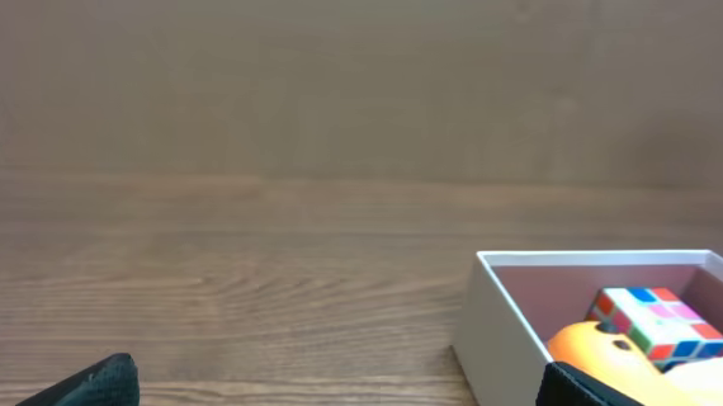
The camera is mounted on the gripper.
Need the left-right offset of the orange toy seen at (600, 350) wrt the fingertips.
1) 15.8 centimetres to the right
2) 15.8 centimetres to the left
1
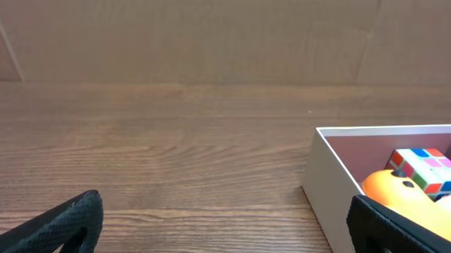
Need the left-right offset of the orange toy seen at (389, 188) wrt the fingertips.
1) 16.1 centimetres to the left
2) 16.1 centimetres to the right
2
